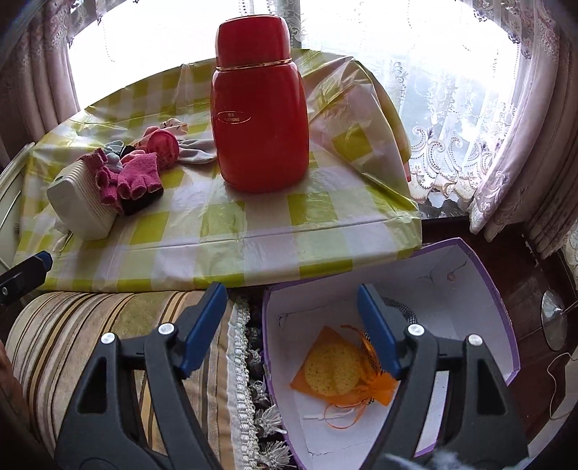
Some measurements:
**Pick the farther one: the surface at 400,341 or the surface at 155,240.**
surface at 155,240

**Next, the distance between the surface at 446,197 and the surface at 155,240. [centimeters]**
125.6

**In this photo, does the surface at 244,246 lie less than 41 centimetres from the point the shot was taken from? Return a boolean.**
true

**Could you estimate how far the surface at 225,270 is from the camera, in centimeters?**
22.3

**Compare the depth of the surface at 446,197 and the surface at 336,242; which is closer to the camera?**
surface at 336,242

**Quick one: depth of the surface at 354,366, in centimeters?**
24.2

